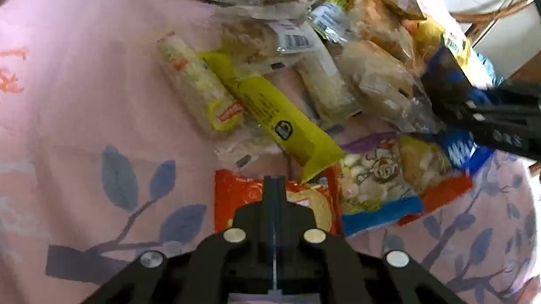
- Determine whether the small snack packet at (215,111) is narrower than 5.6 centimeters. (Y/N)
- Y
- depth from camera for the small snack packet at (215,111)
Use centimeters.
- 17.2 centimeters.
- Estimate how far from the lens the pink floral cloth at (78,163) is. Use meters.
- Looks like 0.150 meters.
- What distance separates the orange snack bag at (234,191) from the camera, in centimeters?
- 14.9 centimeters, roughly.
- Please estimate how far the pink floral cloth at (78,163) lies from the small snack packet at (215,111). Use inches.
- Roughly 4.3 inches in a straight line.
